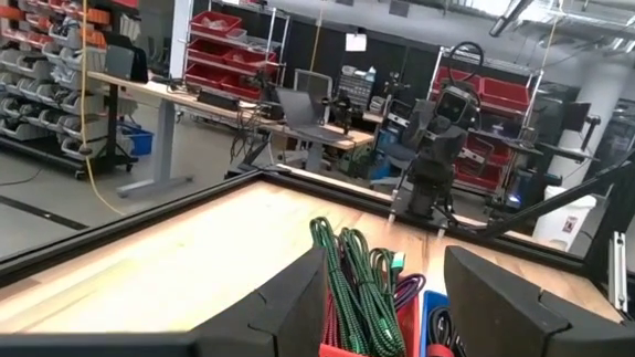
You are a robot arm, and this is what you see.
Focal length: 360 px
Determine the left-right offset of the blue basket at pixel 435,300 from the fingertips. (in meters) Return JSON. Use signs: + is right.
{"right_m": 0.075}
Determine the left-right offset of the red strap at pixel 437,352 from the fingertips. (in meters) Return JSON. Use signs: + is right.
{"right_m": 0.060}
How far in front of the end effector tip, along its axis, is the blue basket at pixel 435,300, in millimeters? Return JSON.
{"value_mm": 233}
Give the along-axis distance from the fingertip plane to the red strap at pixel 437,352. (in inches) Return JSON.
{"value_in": 6.0}
